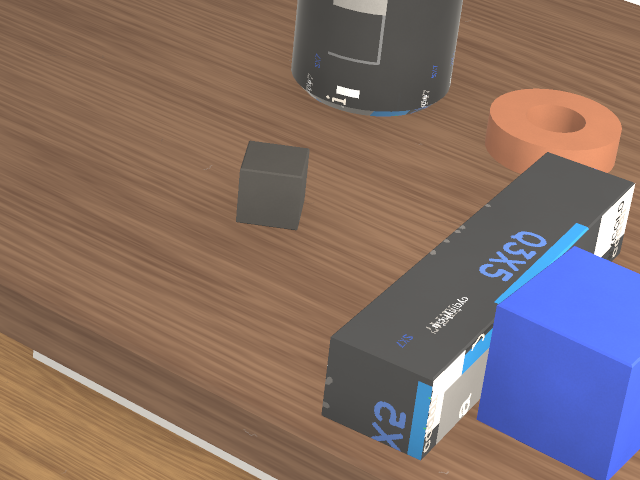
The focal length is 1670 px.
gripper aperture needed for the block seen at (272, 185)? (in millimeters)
31mm
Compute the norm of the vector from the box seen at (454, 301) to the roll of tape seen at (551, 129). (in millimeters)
247mm
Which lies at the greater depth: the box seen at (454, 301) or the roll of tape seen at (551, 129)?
the roll of tape
